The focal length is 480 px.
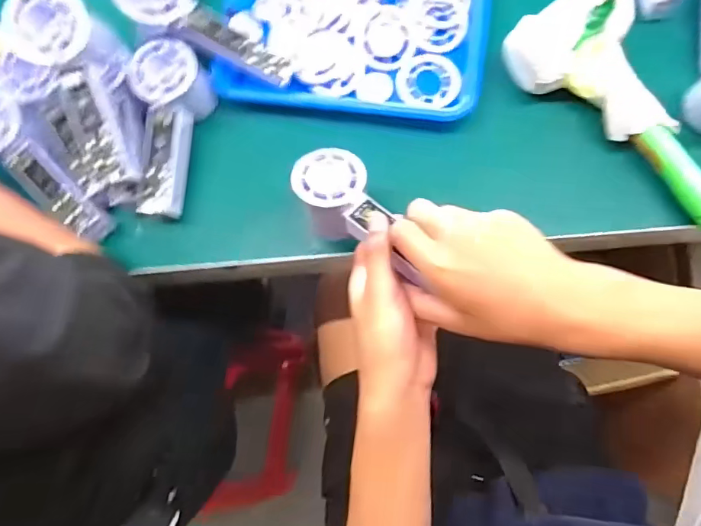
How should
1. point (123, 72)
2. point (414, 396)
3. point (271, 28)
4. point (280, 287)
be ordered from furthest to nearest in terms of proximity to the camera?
point (280, 287), point (271, 28), point (123, 72), point (414, 396)

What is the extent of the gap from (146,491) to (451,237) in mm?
481

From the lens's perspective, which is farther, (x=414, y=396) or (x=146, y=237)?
(x=146, y=237)

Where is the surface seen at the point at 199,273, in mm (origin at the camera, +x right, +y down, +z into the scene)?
(-136, 11, 479)

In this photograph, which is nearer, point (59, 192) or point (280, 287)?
point (59, 192)

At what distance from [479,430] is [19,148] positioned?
530 millimetres

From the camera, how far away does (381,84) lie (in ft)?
1.552

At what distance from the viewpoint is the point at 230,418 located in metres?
0.656

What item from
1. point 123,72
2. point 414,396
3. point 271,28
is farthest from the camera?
point 271,28

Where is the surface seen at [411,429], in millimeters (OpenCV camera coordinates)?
(46, 120, 340)

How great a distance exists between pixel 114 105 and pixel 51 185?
0.092 m

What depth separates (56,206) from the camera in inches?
18.82

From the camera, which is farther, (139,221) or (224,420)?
(224,420)

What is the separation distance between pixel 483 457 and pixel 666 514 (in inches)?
12.26

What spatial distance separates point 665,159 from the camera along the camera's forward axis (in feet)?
1.282

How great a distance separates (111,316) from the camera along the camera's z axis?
0.388 meters

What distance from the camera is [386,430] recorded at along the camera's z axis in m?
0.334

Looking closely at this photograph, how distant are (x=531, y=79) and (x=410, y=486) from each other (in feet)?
1.206

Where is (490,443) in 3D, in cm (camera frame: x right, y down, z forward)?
(16.1, 20.3, 51.7)

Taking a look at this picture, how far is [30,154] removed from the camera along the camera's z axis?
486 millimetres

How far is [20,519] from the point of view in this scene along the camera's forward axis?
0.451 metres

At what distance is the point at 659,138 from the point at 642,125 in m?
0.019

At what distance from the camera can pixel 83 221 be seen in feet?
1.544
